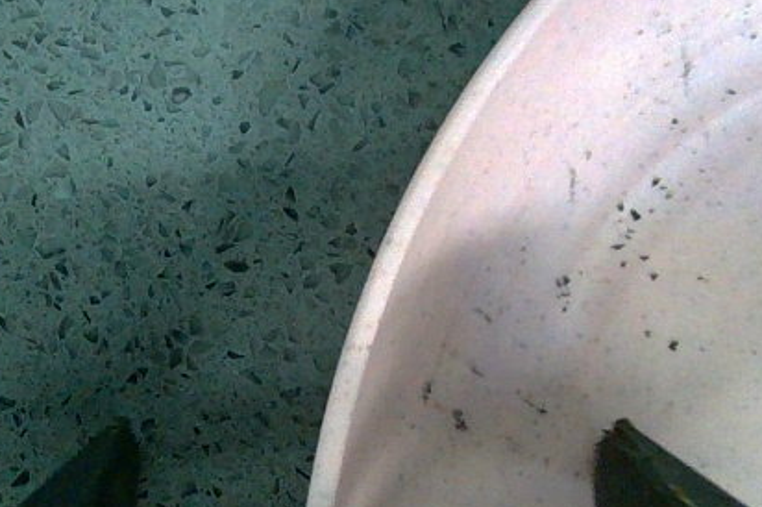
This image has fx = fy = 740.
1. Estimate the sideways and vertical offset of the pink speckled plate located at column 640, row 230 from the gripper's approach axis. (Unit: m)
Right: 0.042 metres, up: 0.023 metres.
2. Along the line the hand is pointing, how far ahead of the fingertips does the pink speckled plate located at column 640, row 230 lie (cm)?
2.2 centimetres.
